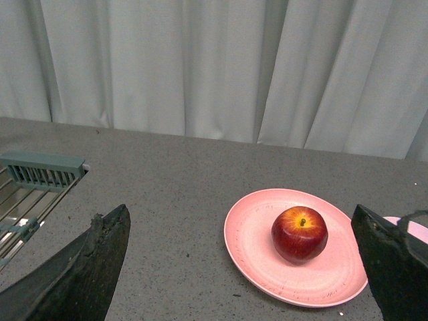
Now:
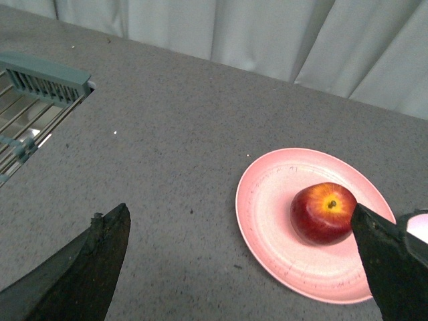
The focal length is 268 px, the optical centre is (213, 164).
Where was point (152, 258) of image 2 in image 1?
[158, 300]
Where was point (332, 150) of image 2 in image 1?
[298, 188]
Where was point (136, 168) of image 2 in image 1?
[133, 227]
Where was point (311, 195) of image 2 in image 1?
[284, 217]
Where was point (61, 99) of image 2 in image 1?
[57, 185]
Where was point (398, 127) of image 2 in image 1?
[349, 164]
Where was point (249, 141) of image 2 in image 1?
[228, 192]
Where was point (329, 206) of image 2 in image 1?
[301, 224]
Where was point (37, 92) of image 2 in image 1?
[35, 182]
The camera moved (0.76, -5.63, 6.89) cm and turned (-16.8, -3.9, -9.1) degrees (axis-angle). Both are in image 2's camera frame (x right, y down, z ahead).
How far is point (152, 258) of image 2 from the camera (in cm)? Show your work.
Match in image 1: (158, 300)
Lens distortion: small
Without the rotation = (158, 300) rotated by (16.8, 3.9, 9.1) degrees = (168, 203)
Parallax in y = 203 − 258 = -55 px
Pixels from centre = 203 − 164 = 39 px
Depth = (focal length × move down − pixels from centre × move ahead) ÷ parallax = (268 × (-5.63) − 39 × 6.89) ÷ (-55) = (-1508.84 − 268.71) ÷ (-55) = -1777.55 ÷ (-55) = 32.3 cm
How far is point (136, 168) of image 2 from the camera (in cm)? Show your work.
Match in image 1: (133, 227)
Lens distortion: small
Without the rotation = (133, 227) rotated by (16.8, 3.9, 9.1) degrees = (151, 136)
Parallax in y = 136 − 168 = -32 px
Pixels from centre = 136 − 164 = -28 px
Depth = (focal length × move down − pixels from centre × move ahead) ÷ parallax = (268 × (-5.63) − (-28) × 6.89) ÷ (-32) = (-1508.84 − (-192.92)) ÷ (-32) = -1315.92 ÷ (-32) = 41.1 cm
